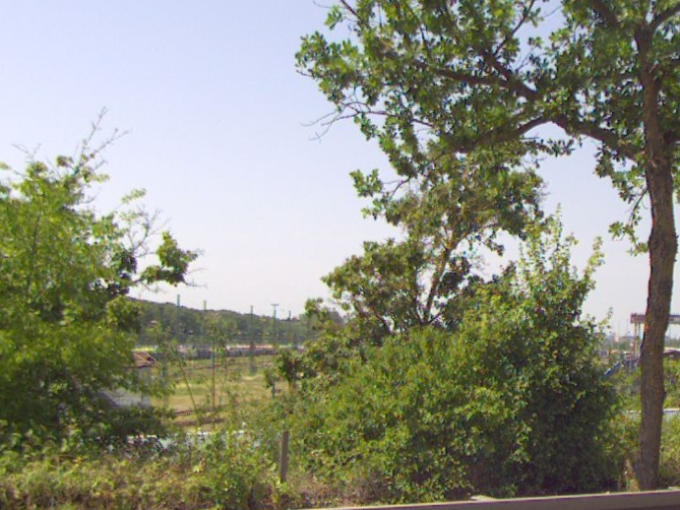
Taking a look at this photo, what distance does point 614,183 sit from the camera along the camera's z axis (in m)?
10.3

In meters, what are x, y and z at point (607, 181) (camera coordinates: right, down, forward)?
(2.90, -0.76, 10.52)

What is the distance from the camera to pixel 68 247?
34.8ft

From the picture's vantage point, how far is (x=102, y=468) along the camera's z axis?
900cm

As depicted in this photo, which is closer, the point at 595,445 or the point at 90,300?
the point at 90,300

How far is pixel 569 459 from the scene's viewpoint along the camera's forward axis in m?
11.8

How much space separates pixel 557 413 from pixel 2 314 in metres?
6.43

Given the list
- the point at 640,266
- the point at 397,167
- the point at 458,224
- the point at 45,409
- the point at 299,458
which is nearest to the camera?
the point at 640,266

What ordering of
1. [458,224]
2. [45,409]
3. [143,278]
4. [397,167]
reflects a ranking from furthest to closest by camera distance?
[458,224] > [143,278] > [45,409] > [397,167]

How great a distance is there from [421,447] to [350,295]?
8.34 meters

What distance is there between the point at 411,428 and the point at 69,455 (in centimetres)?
388

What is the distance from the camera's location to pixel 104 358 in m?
10.5

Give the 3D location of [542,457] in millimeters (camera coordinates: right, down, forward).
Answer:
(2434, 2310, 11309)

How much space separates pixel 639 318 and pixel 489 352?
3.61 metres

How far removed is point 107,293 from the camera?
12.8 metres

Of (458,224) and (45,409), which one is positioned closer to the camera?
(45,409)

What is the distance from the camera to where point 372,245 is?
21.0m

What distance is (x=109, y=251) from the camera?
1313 cm

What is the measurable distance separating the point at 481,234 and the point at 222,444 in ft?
37.1

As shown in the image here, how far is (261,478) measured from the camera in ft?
31.4

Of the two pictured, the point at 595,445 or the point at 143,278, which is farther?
the point at 143,278

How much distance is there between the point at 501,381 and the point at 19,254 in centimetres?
553

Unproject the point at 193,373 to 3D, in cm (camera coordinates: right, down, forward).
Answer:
(-169, 133, 1129)
